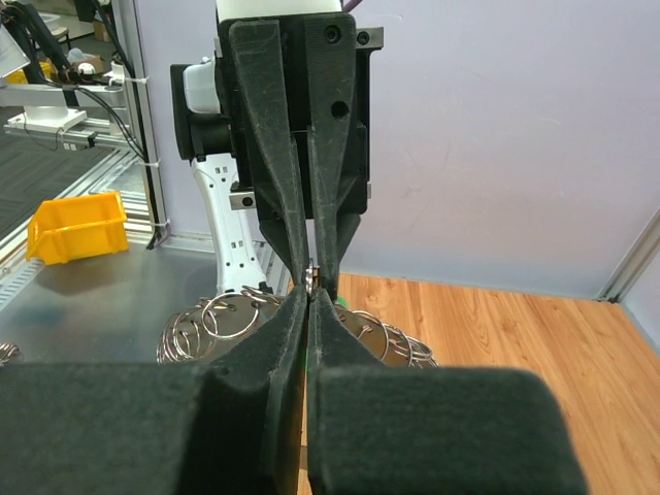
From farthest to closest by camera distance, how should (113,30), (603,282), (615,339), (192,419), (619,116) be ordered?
(603,282)
(615,339)
(619,116)
(113,30)
(192,419)

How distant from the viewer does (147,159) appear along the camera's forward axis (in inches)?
30.21

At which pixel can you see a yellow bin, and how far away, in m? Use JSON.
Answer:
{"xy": [77, 227], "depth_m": 0.739}

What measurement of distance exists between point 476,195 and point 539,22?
0.308m

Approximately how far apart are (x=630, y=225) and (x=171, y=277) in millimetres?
930

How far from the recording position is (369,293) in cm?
80.4

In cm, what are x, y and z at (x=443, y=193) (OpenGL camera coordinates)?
(23.3, 10.3, -80.0)

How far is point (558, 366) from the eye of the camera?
2.303 feet

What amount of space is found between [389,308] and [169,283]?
0.425m

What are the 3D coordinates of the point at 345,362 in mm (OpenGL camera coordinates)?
(4, -24, -81)

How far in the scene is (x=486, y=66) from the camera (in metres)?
0.662

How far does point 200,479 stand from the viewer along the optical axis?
0.033m

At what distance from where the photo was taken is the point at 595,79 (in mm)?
662

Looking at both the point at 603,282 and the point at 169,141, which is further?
the point at 603,282

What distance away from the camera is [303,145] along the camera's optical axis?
17.8cm

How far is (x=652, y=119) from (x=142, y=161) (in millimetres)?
927

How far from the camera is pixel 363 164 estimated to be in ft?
0.689

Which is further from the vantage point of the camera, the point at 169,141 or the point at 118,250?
the point at 118,250
